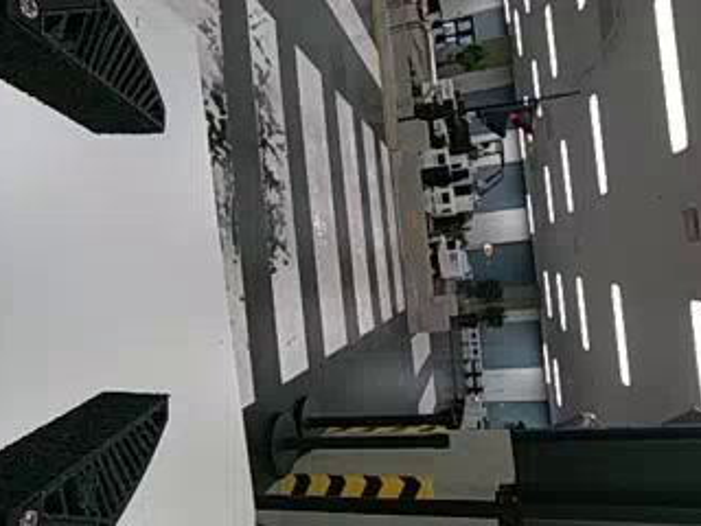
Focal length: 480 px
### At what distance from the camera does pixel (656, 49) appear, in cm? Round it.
397

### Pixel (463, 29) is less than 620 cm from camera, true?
No.

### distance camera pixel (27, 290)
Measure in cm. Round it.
43

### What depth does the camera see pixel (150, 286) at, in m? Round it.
0.59

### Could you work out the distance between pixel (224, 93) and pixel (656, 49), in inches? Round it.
146

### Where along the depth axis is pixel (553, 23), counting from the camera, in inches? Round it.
305

